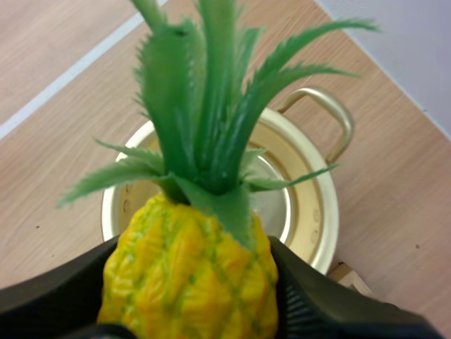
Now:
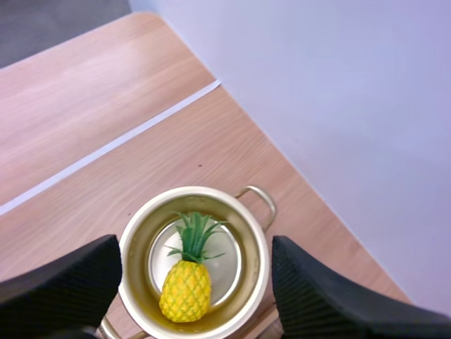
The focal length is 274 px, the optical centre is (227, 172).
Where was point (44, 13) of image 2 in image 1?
out of view
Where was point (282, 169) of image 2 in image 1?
[354, 64]
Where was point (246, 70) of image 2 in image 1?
out of view
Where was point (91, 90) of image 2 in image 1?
out of view
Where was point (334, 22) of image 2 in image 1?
out of view
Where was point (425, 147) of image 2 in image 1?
out of view
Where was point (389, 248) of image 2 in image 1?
out of view
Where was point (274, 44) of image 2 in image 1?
out of view
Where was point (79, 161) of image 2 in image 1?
[59, 77]
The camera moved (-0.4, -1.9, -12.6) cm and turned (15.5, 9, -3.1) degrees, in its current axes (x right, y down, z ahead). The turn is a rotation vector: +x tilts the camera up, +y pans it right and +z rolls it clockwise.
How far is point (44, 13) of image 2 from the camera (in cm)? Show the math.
Match in image 1: out of view, so can't triangulate
Estimated depth ≈ 123.6 cm
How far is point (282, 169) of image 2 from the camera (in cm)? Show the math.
Match in image 1: (354, 64)
Lens distortion: small
Corrected for the turn = (354, 64) rotated by (-15.5, -9, 3.1) degrees = (302, 152)
Shift in x = 302 − 282 = 20 px
Pixels from centre = 302 − 227 = 75 px
Depth = (focal length × move right − pixels from centre × move ahead) ÷ shift = (274 × (-0.4) − 75 × (-12.6)) ÷ 20 = (-109.6 − (-945)) ÷ 20 = 835.4 ÷ 20 = 41.8 cm
